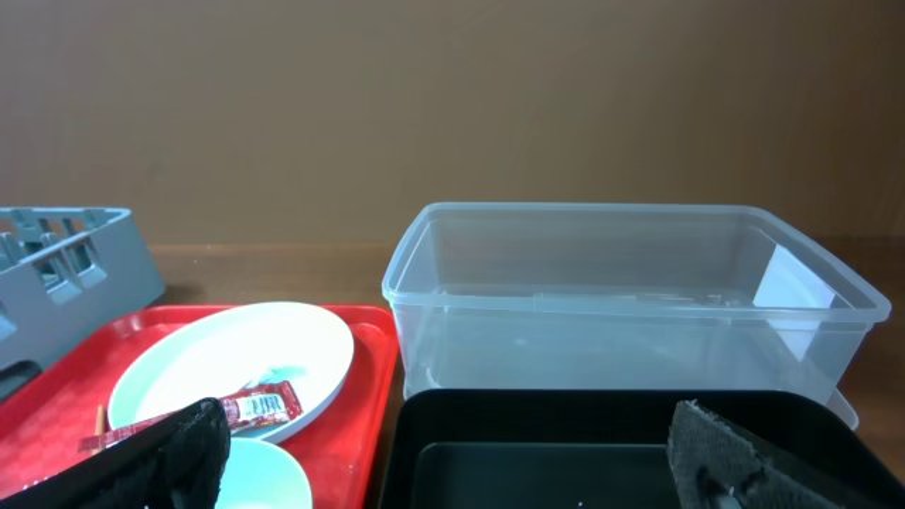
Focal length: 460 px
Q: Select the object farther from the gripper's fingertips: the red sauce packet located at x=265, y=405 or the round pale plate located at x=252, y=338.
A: The round pale plate.
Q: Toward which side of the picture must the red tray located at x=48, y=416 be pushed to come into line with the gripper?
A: Right.
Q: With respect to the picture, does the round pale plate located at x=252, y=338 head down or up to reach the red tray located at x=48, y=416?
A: Down.
